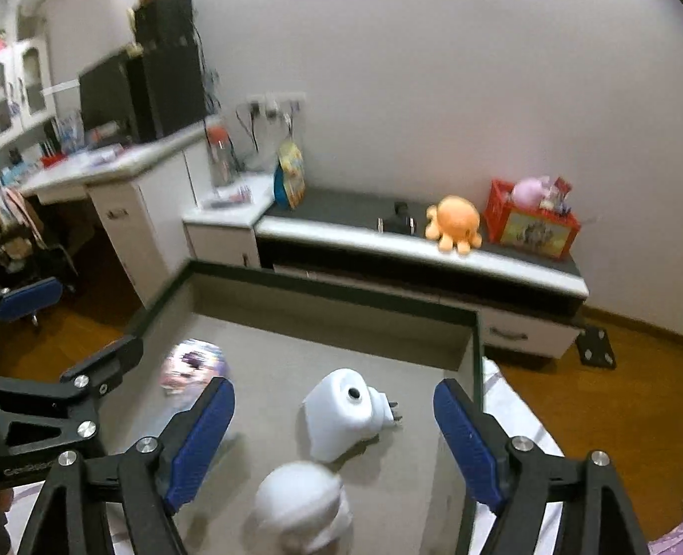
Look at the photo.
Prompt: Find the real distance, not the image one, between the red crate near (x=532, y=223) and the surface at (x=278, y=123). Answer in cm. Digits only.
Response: 97.3

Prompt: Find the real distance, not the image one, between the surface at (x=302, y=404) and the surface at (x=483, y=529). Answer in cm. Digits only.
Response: 17.3

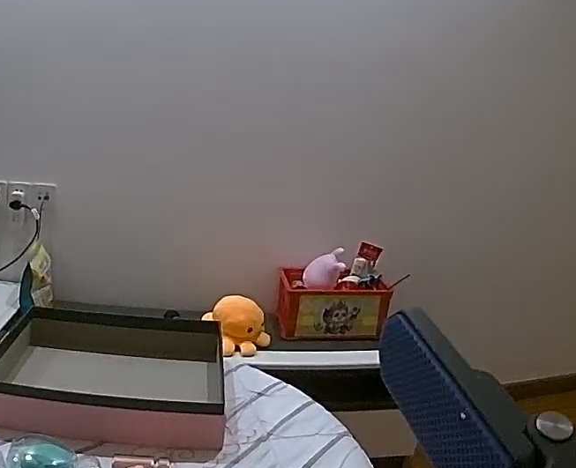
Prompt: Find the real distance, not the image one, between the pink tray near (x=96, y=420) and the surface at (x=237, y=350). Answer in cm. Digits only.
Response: 94.1

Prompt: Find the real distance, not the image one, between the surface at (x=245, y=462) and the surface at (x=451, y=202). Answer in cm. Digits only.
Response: 143.2

